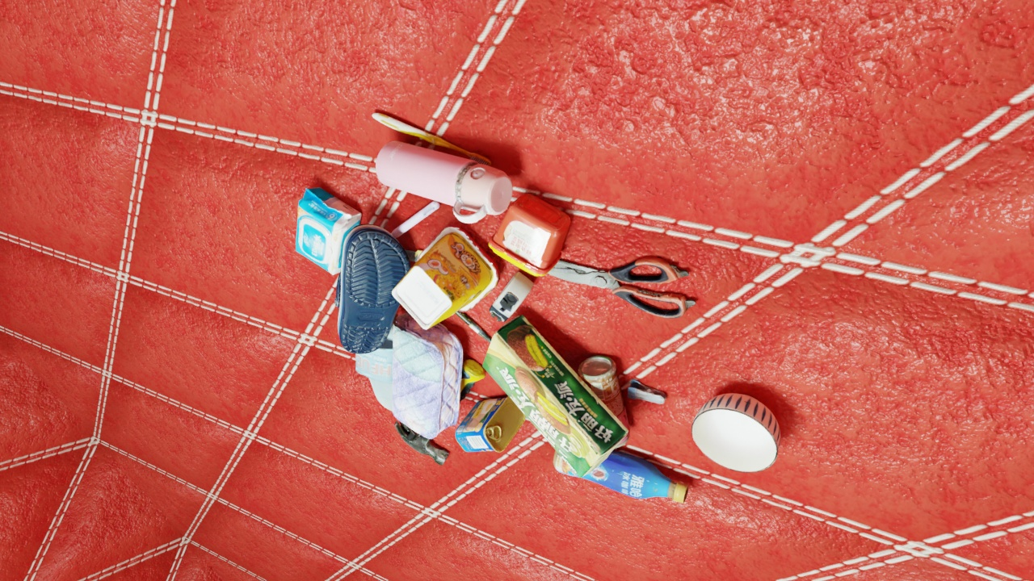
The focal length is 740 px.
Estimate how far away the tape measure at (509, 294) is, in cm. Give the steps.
Opposite edges: (527, 276), (496, 318)
Physical span ≈ 7.6 cm
Apparent span = sqrt((527 - 496)^2 + (318 - 276)^2) = 52 px
Distance = focal length * physical span / apparent span = 740 * 7.6 / 52 = 108.2 cm
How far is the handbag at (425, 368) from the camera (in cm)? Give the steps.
Opposite edges: (432, 327), (432, 438)
Physical span ≈ 19.1 cm
Apparent span = 438 - 327 = 111 px
Distance = focal length * physical span / apparent span = 740 * 19.1 / 111 = 127.3 cm
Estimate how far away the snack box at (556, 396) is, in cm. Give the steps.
Opposite edges: (494, 333), (606, 457)
Physical span ≈ 25.3 cm
Apparent span = sqrt((606 - 494)^2 + (457 - 333)^2) = 167 px
Distance = focal length * physical span / apparent span = 740 * 25.3 / 167 = 112.1 cm
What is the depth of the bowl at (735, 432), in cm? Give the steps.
Opposite edges: (691, 432), (780, 432)
Physical span ≈ 12.2 cm
Apparent span = 780 - 691 = 89 px
Distance = focal length * physical span / apparent span = 740 * 12.2 / 89 = 101.4 cm
